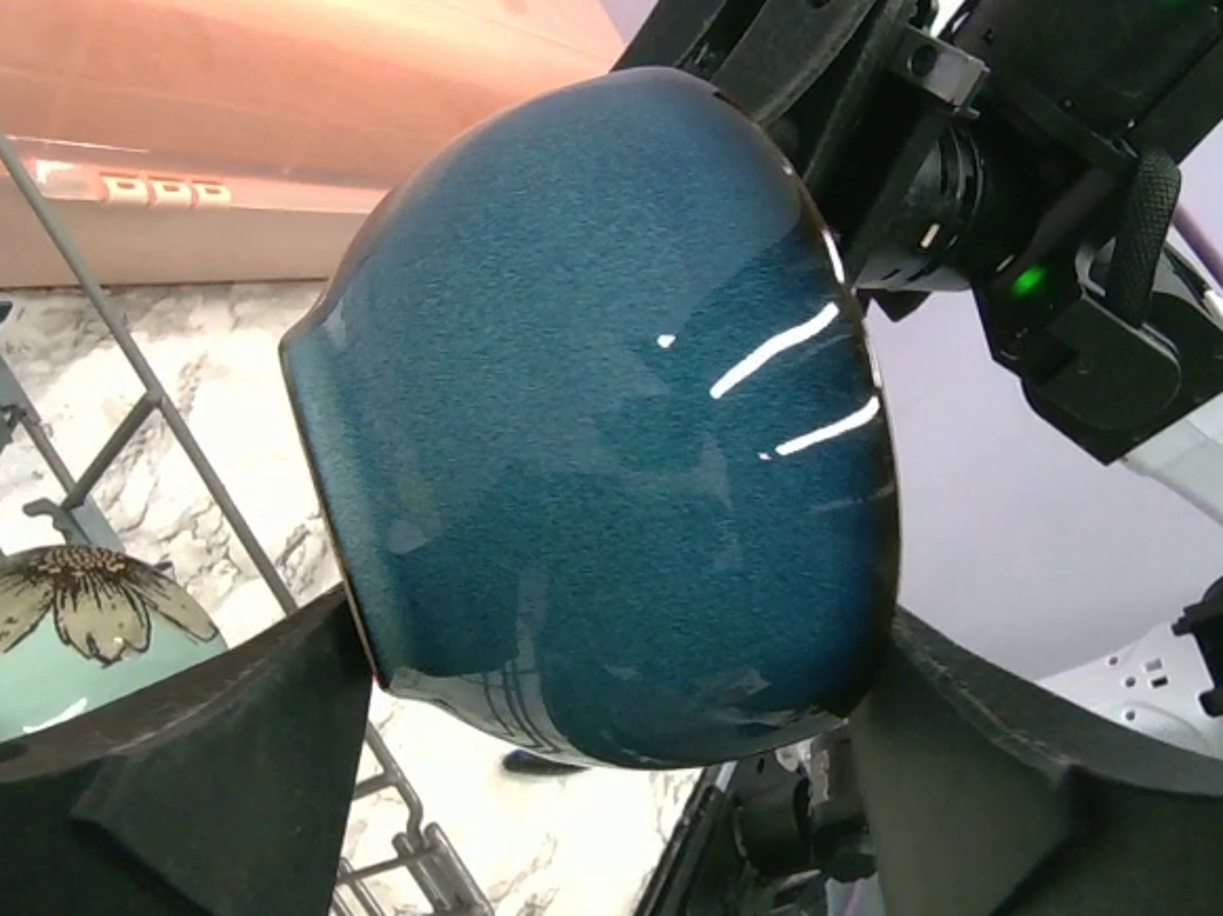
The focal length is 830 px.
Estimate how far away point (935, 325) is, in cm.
71.1
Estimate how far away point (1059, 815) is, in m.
0.069
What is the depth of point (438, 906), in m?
0.283
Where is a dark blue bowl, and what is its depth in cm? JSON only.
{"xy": [584, 386], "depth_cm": 9.9}
